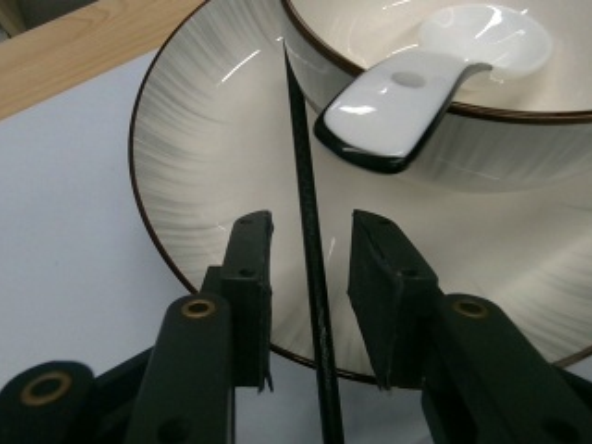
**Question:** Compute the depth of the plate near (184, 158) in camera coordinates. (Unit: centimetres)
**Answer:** Roughly 14.8 centimetres.

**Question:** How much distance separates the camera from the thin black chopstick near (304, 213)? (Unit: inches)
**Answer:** Roughly 4.0 inches.

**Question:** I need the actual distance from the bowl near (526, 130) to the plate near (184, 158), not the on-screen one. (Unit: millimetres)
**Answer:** Roughly 109 millimetres.

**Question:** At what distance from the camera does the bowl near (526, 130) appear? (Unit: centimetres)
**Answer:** Roughly 8.2 centimetres.

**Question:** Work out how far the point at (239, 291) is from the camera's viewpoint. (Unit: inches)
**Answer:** Roughly 2.8 inches.

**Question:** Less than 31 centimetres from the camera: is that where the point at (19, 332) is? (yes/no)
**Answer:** Yes.

